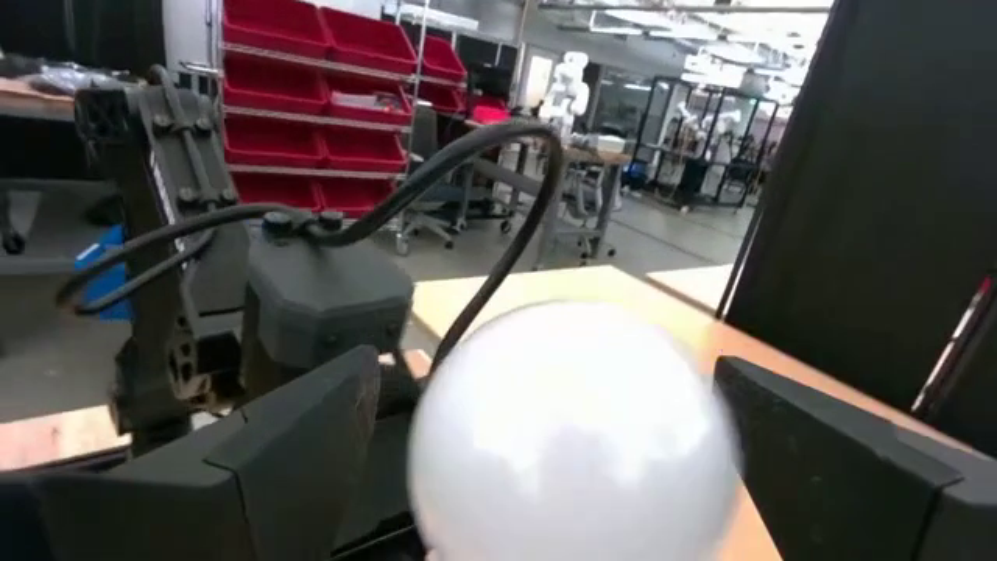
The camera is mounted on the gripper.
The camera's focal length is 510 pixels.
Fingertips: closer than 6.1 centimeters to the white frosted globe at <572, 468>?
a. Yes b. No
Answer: a
